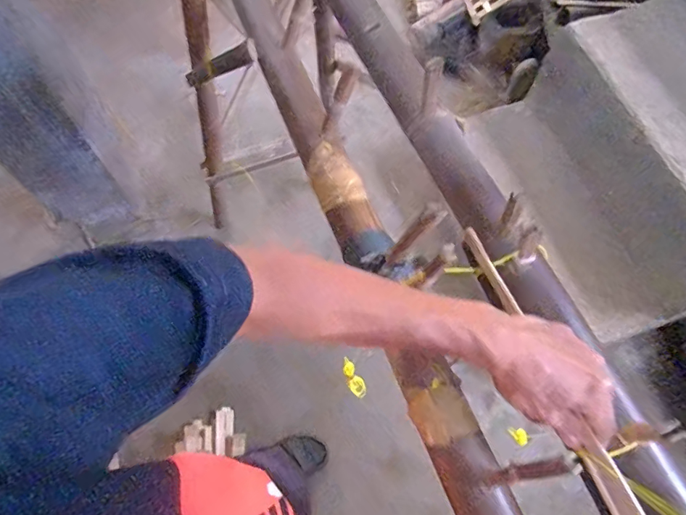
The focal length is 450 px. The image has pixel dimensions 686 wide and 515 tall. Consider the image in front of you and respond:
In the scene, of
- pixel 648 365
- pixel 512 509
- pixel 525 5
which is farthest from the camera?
pixel 525 5

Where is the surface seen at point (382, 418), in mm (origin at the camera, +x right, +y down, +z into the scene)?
(107, 434, 1222)

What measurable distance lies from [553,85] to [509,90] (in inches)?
17.63

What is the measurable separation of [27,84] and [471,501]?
1.046 meters

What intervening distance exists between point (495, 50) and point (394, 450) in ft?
4.487

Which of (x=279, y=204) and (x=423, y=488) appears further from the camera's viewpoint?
(x=279, y=204)

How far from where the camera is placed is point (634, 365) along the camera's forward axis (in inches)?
52.54

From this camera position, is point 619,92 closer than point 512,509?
No

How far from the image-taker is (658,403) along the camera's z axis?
1305 millimetres

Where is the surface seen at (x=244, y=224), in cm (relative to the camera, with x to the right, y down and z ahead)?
(-29.7, -9.9, 135.8)

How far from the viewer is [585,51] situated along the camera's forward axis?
107.0cm

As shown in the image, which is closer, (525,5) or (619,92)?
(619,92)

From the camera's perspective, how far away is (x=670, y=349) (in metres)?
1.277

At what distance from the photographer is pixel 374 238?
17.50 inches

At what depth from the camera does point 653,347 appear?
1.303 m

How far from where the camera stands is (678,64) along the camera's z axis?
3.411 ft

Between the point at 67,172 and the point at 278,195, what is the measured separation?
1.720 ft

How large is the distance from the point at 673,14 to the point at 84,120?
4.739 feet

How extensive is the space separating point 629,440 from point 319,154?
369 millimetres

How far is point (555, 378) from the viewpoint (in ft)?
0.991

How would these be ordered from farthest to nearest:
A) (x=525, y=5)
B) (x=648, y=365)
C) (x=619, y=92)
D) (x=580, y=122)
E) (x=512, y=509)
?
(x=525, y=5) > (x=648, y=365) > (x=580, y=122) > (x=619, y=92) > (x=512, y=509)

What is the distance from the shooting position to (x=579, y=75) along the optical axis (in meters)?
1.113

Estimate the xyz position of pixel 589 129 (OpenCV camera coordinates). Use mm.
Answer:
(619, -321, 1135)
